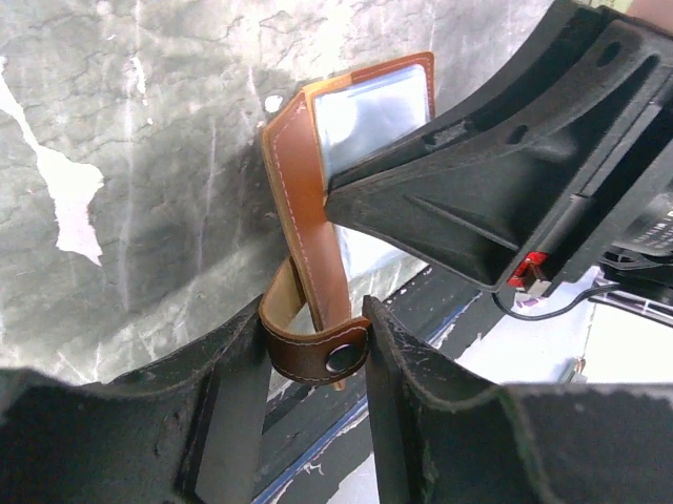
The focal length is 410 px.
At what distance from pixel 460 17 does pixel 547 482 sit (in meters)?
0.26

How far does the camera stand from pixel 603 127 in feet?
0.42

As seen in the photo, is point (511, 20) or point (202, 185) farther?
point (511, 20)

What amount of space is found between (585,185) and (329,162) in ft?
0.34

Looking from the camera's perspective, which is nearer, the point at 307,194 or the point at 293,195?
the point at 293,195

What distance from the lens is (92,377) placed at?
147mm

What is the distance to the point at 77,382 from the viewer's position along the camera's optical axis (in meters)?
0.14

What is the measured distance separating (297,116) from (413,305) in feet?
0.58

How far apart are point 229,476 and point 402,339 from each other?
0.05 m

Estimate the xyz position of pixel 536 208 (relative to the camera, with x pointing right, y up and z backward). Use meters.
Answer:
(0.076, 0.017, -0.154)

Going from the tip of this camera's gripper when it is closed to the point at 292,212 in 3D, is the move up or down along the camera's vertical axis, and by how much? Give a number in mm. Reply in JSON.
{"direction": "up", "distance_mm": 32}

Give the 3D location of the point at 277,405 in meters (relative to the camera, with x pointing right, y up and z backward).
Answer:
(-0.031, -0.081, -0.220)

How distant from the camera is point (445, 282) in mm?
310

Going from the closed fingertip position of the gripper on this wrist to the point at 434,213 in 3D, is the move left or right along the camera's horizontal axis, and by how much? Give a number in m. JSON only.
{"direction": "right", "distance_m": 0.039}

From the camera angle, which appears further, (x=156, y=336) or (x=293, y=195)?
(x=156, y=336)

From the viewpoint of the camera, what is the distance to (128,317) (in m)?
0.15

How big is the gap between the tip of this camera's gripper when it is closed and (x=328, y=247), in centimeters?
3.7

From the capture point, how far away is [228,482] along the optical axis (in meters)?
0.08

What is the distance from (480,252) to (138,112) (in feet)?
0.46

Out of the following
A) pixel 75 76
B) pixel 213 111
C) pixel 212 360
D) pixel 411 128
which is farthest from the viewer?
pixel 411 128

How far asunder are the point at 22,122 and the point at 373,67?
0.475 ft

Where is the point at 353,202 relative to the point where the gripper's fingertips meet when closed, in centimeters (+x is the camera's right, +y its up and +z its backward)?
(0.6, 4.1, -2.3)

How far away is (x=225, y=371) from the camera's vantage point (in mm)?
82

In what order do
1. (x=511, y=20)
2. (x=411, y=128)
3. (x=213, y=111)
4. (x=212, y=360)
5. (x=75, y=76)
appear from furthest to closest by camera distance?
(x=511, y=20) → (x=411, y=128) → (x=213, y=111) → (x=75, y=76) → (x=212, y=360)

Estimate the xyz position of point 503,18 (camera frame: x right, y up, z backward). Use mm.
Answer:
(109, 154, -266)

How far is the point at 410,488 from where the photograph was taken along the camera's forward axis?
0.225ft

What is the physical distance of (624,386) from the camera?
34mm
